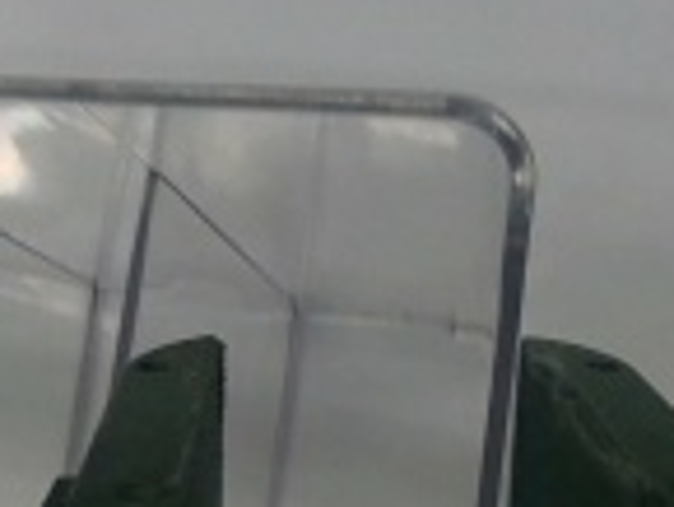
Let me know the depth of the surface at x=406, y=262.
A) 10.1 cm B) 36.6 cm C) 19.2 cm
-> C
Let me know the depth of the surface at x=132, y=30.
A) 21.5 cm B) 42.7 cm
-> A
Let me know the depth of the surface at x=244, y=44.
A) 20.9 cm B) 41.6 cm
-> A
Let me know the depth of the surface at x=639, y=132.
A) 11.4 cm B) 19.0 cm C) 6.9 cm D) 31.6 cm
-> B
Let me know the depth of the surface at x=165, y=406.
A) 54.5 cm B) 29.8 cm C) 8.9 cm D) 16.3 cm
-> C
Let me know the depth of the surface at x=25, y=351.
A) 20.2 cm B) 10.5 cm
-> A
